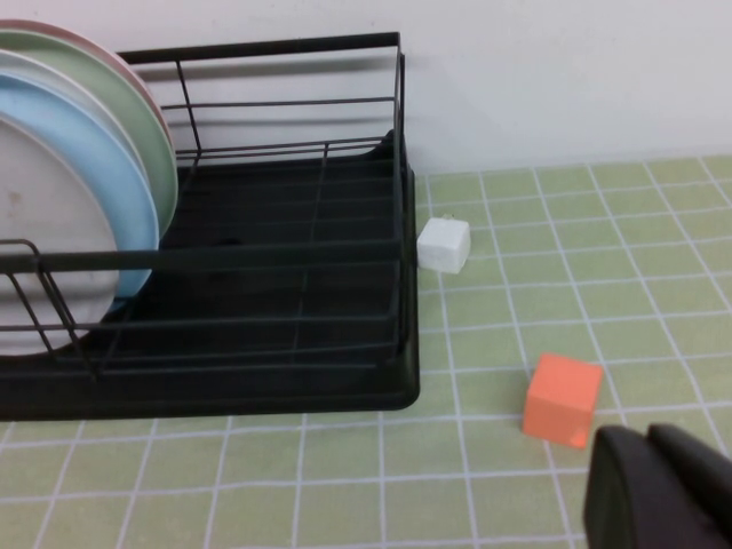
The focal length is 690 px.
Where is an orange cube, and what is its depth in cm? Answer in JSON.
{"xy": [561, 398], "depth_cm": 39.4}
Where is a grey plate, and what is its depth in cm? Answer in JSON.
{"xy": [53, 212], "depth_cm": 45.2}
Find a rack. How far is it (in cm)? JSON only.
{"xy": [287, 257], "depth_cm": 37.6}
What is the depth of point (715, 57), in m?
0.60
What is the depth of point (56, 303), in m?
0.41
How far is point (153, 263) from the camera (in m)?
0.38
